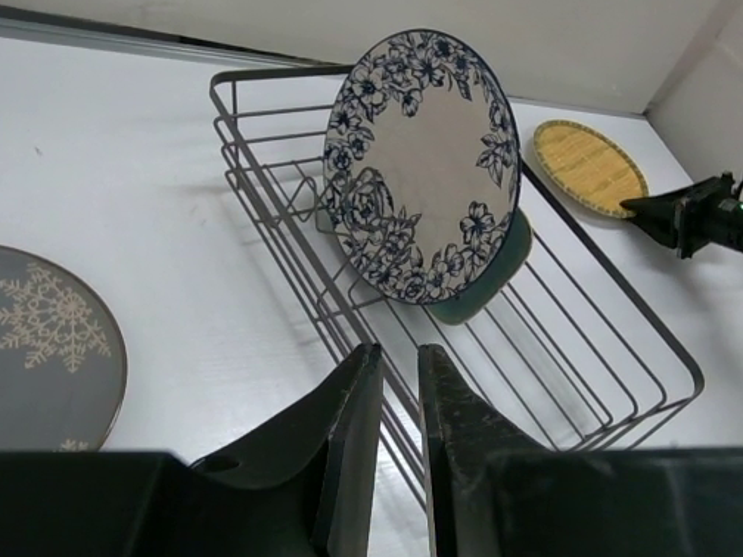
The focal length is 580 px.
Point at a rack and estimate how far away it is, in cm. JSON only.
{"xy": [552, 354], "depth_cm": 56.4}
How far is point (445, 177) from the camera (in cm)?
44.8
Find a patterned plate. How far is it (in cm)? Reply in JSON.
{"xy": [420, 145], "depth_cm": 46.2}
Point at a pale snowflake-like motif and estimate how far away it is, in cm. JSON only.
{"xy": [50, 321], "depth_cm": 39.2}
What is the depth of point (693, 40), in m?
0.926
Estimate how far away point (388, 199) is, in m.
0.493
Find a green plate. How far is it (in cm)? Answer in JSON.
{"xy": [453, 311], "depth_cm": 47.2}
